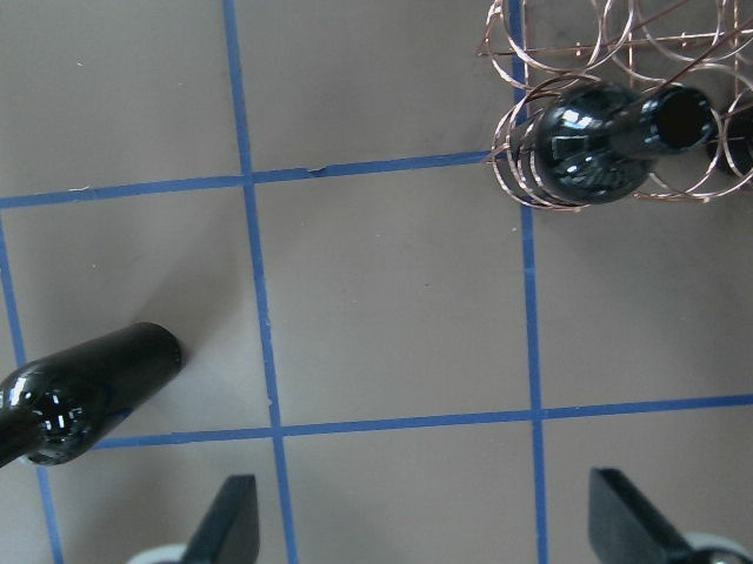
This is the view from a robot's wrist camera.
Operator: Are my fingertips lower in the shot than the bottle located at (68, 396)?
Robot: Yep.
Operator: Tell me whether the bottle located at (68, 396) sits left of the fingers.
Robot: Yep.
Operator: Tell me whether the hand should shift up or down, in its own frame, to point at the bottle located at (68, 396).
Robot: Down.
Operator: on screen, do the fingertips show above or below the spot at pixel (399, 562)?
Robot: Above.
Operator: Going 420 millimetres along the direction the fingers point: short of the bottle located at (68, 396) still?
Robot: Nope.
